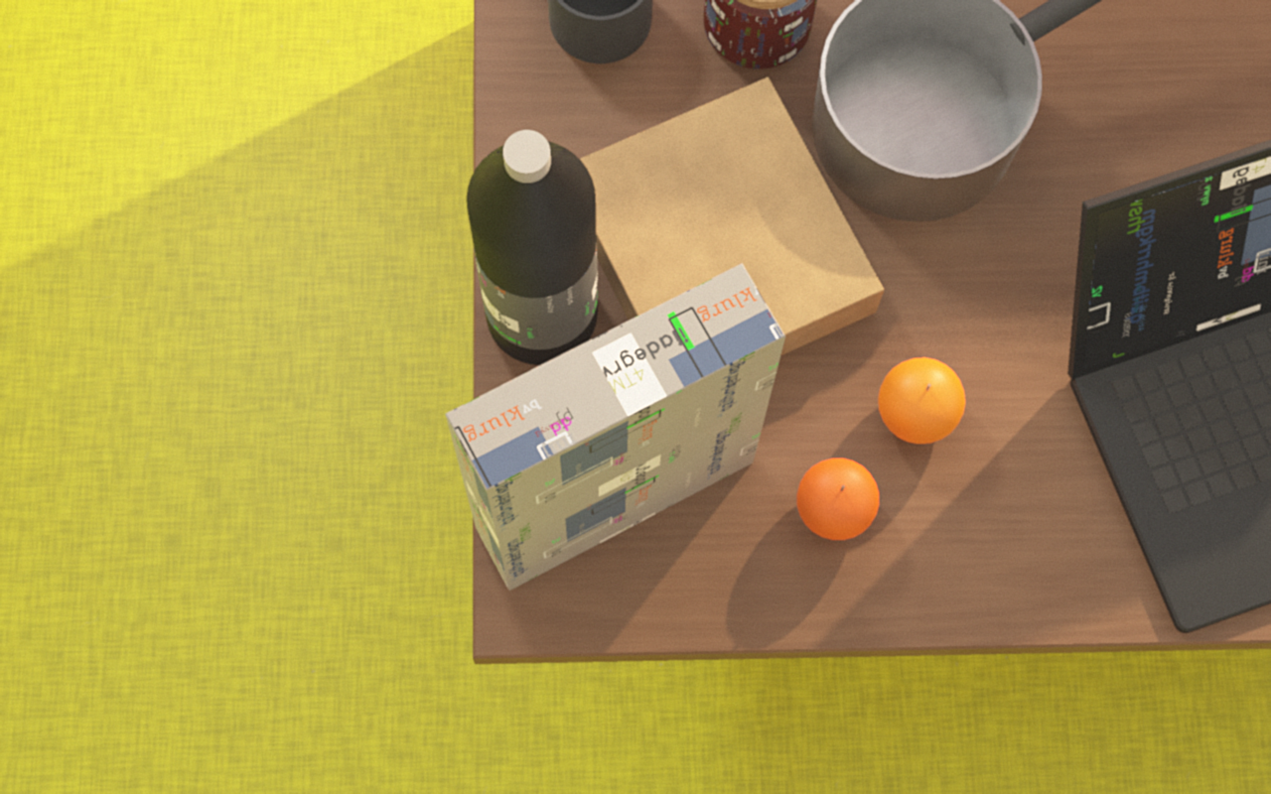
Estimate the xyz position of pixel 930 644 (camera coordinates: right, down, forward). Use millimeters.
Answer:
(222, 186, 1539)

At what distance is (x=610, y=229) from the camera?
157.7cm

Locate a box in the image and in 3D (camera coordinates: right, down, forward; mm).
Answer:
(728, 215), at (72, -140, 1581)

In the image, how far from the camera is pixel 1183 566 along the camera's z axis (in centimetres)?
154.7

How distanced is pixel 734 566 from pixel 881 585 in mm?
112

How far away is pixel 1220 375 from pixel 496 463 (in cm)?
63.5

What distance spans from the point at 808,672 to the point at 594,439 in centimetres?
95.4

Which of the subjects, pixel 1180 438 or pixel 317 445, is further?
pixel 317 445

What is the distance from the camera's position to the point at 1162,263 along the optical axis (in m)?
1.51

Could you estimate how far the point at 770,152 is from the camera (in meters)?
1.60

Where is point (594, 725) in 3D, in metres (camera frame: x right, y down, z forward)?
(-0.043, 0.344, 2.150)

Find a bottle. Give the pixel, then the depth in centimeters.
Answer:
(535, 247), 137.0 centimeters

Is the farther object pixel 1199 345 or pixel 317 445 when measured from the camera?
pixel 317 445

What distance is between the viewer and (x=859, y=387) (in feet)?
5.24

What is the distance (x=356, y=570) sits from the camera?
2.19 metres

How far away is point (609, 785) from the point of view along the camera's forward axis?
213.2 centimetres

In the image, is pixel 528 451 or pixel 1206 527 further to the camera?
pixel 1206 527

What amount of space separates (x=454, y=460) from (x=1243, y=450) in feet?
3.07

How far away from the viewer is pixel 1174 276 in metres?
1.53
